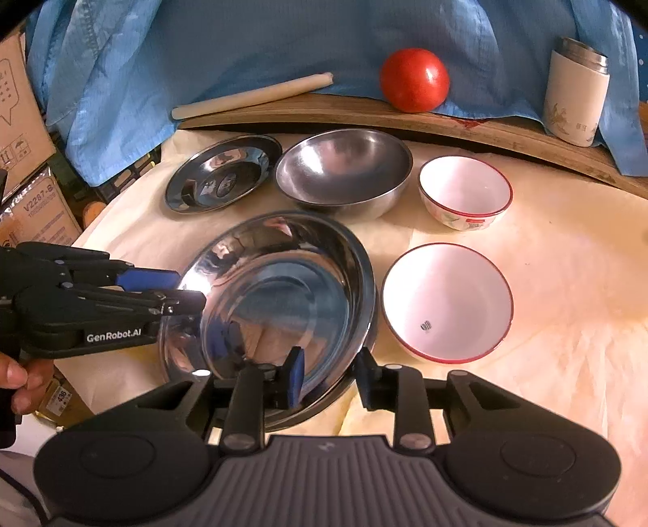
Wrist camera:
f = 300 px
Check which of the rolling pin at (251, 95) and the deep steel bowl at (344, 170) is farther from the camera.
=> the rolling pin
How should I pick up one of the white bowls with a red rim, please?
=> Gently, by the rim
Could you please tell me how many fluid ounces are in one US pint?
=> One US pint is 16 US fluid ounces.
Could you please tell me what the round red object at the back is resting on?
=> The wooden board
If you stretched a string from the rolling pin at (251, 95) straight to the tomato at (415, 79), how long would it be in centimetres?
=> 21.3 centimeters
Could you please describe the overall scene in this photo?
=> A black gripper reaches over a pale, creased covering set with shiny metal dishes and white bowls with red rims. Behind them are a wooden board, a blue cloth and a few other items, with cardboard boxes at the left. Part of a hand and a second black gripper are also visible on the left.
